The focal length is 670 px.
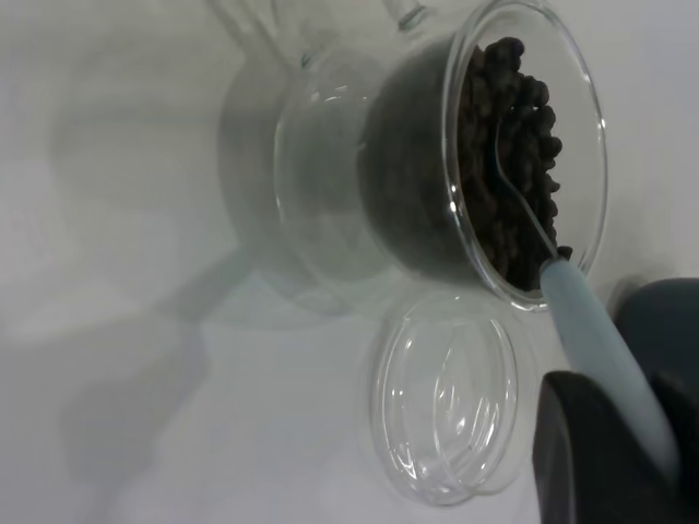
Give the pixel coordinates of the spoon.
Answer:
[594,338]

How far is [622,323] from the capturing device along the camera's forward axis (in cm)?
39.0

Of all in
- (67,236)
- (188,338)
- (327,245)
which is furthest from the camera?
(327,245)

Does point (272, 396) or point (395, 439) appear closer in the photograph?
point (272, 396)

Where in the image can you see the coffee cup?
[438,164]

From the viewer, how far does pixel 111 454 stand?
186 millimetres

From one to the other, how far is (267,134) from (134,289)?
70 mm

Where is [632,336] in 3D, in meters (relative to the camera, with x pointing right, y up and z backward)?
(0.155, -0.038, -0.380)

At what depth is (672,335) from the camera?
0.364m

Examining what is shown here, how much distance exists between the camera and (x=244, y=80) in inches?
8.63

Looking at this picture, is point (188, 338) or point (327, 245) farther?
point (327, 245)

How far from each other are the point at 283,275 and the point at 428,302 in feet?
0.257

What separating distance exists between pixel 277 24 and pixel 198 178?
0.064 metres

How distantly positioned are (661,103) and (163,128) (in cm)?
38.1

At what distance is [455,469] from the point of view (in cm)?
29.3

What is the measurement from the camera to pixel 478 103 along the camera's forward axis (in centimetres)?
18.0

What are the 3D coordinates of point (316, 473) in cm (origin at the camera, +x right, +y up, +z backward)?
(-1.4, -7.2, -23.7)

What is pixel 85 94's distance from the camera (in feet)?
0.601

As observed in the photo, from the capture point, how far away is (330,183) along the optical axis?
0.241m
